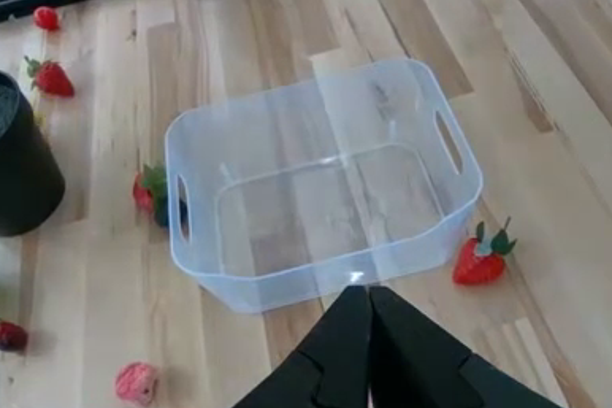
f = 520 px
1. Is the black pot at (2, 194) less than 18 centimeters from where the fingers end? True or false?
False
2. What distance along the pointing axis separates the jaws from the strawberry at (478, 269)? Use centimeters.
~21.9 centimeters
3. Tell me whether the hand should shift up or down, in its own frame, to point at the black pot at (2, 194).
Down
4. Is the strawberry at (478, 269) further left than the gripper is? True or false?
False
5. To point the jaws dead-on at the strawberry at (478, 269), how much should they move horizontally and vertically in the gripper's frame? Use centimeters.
8.9 centimeters right / 9.1 centimeters down
